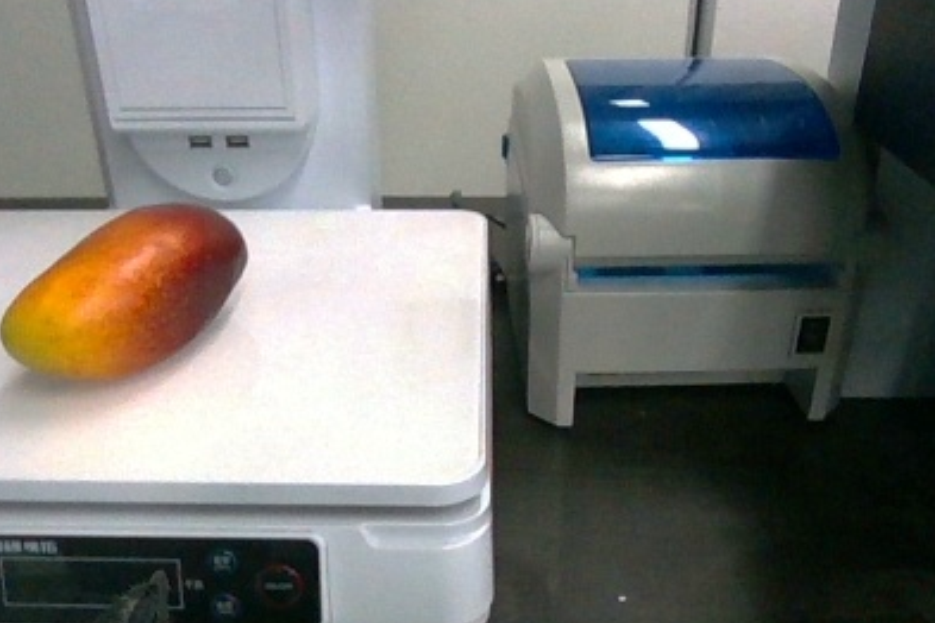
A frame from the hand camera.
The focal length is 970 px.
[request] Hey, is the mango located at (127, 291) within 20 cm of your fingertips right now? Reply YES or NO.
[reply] NO
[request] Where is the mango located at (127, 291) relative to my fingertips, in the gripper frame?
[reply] 14.6 cm left, then 8.6 cm down, then 27.3 cm forward
